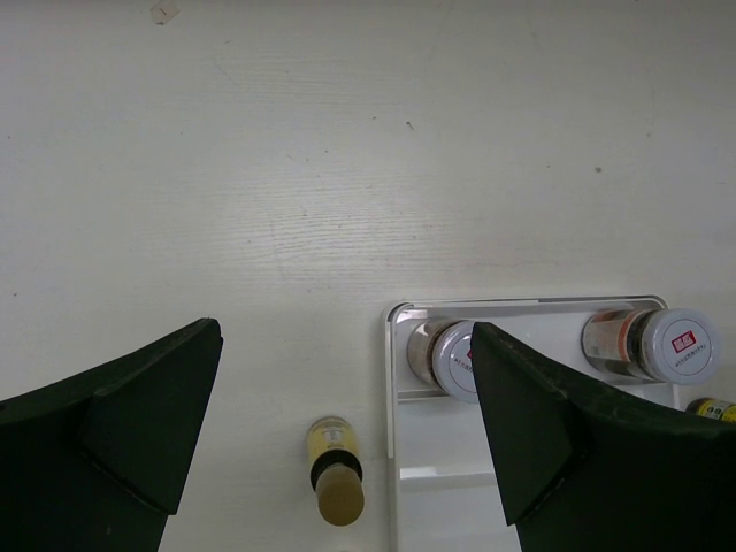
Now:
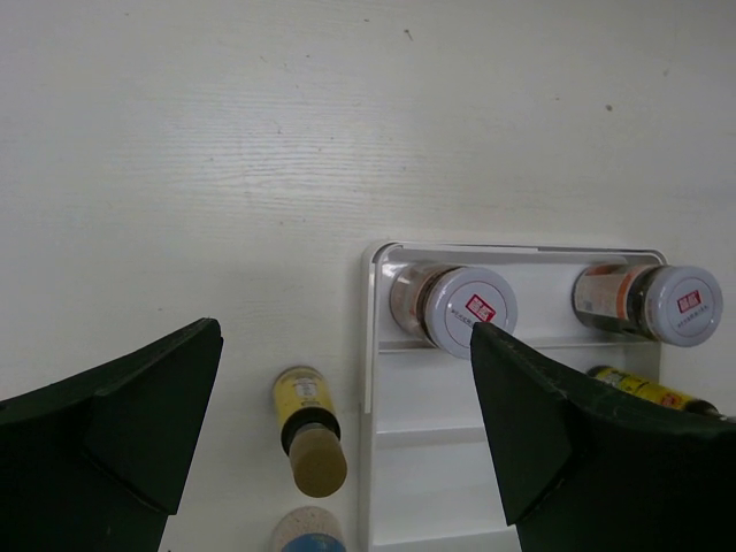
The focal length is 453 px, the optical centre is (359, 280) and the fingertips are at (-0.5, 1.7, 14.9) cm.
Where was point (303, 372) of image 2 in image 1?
[331, 421]
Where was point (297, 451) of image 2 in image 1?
[321, 486]
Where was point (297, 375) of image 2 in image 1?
[326, 424]
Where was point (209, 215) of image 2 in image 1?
[248, 288]
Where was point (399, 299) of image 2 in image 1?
[415, 353]
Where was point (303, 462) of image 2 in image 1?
[325, 494]
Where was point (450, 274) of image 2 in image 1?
[453, 327]
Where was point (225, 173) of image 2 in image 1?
[261, 251]
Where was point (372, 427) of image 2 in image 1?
[395, 471]
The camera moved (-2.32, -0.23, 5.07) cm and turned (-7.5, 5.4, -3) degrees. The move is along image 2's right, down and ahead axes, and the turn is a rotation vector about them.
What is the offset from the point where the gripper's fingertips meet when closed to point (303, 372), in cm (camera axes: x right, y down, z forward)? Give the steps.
In image 1: (331, 421)
Lens distortion: small
Without the rotation = (331, 421) rotated by (7.5, -5.4, 3) degrees = (284, 357)
Parallax in x = 284 - 303 = -19 px
Pixels from centre = 284 - 359 = -75 px
Depth = (focal length * move right - pixels from centre * move ahead) / parallax = (453 * (-2.32) - (-75) * 5.07) / (-19) = (-1050.96 - (-380.25)) / (-19) = -670.71 / (-19) = 35.3 cm
Right of the camera = (x - centre x) * depth / focal length = (303 - 359) * 35.3 / 453 = -4.4 cm
Down from the camera = (y - centre y) * depth / focal length = (372 - 280) * 35.3 / 453 = 7.2 cm
From the fingertips = (right, down, depth) - fingertips = (-4.4, 7.2, 35.3) - (-0.5, 1.7, 14.9) = (-3.9, 5.5, 20.4) cm
Would the fingertips close on that exact spot? no
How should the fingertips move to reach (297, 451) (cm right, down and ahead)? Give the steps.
In image 1: (321, 486)
Lens distortion: small
Without the rotation = (321, 486) rotated by (7.5, -5.4, 3) degrees = (272, 417)
Parallax in y = 417 - 451 = -34 px
Pixels from centre = 417 - 280 = 137 px
Depth = (focal length * move down - pixels from centre * move ahead) / parallax = (453 * (-0.23) - 137 * 5.07) / (-34) = (-104.19 - 694.59) / (-34) = -798.78 / (-34) = 23.5 cm
Right of the camera = (x - centre x) * depth / focal length = (297 - 359) * 23.5 / 453 = -3.2 cm
Down from the camera = (y - centre y) * depth / focal length = (451 - 280) * 23.5 / 453 = 8.9 cm
From the fingertips = (right, down, depth) - fingertips = (-3.2, 8.9, 23.5) - (-0.5, 1.7, 14.9) = (-2.7, 7.2, 8.6) cm
Would the fingertips close on that exact spot? no
